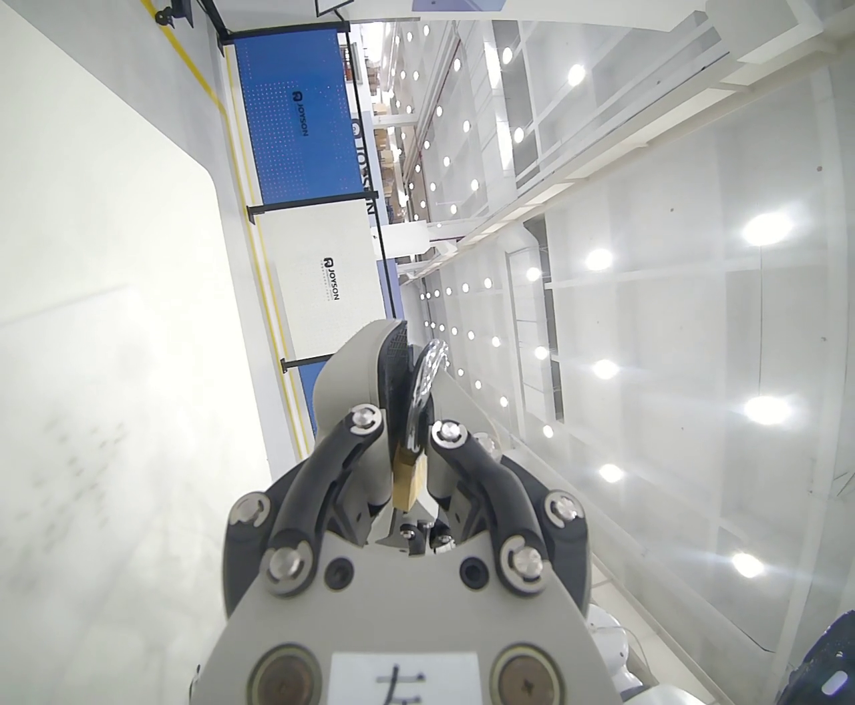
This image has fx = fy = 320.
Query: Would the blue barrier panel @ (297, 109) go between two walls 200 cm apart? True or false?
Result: True
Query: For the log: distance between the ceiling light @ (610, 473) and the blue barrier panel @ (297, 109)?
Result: 615.5 cm
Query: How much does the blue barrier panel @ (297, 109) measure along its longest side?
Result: 134.1 cm
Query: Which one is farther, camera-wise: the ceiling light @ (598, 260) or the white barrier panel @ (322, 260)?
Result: The ceiling light
